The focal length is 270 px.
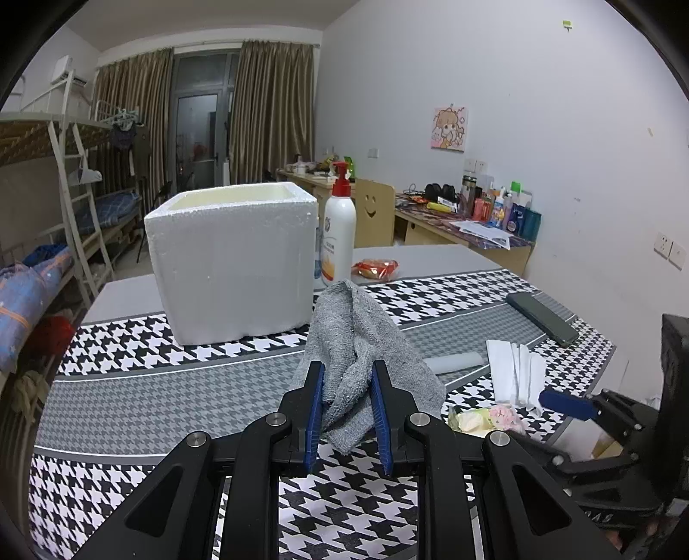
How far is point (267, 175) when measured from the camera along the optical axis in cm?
285.9

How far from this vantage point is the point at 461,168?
1349 millimetres

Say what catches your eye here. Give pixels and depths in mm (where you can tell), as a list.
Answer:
- grey towel [358,340]: 129 mm
- orange snack packet [375,269]: 462 mm
- white foam box [235,263]: 247 mm
- bunk bed [68,208]
- white pump bottle [339,233]: 374 mm

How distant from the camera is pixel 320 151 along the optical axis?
3.171 m

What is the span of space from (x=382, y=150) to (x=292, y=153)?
1860mm

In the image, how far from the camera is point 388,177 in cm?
201.5

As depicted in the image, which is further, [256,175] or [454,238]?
[256,175]

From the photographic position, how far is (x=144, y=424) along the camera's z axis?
0.173 m

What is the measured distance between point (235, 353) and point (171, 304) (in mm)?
91

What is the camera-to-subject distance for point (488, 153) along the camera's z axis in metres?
1.150

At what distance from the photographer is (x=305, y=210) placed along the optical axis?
244 mm

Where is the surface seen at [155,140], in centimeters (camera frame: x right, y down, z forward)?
(-248.8, -207.1, 229.7)

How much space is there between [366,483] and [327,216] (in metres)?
0.342

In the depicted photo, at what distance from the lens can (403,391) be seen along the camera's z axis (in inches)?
3.73

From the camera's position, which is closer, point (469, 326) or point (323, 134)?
point (469, 326)

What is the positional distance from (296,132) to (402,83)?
6.792 ft

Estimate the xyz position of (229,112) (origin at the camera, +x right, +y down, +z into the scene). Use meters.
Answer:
(-1.616, -2.586, 2.712)

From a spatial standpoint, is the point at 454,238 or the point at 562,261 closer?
the point at 454,238
